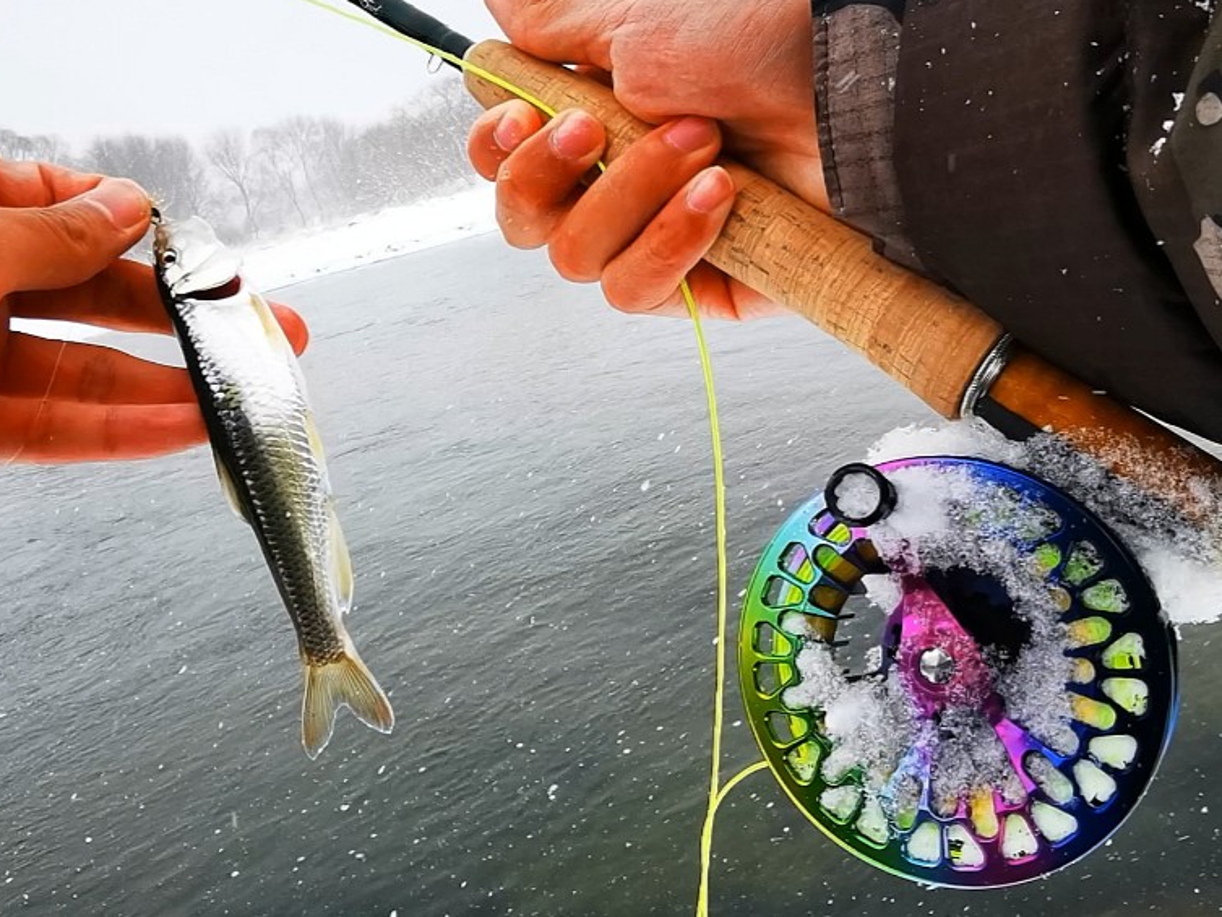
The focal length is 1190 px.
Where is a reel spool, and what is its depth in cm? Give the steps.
Position in the image: (956, 671)
Endpoints: (784, 525), (1125, 817)
Apparent size = sqrt((1125 - 784)^2 + (817 - 525)^2) = 449 px
True size: about 9.6 cm
Distance from the camera = focal length * true size / apparent size = 1190 * 9.6 / 449 = 25.4 cm
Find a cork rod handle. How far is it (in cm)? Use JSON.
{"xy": [875, 301], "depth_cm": 28.8}
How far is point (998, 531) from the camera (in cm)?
25.4
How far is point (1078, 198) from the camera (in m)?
0.222
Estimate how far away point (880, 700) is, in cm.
26.2
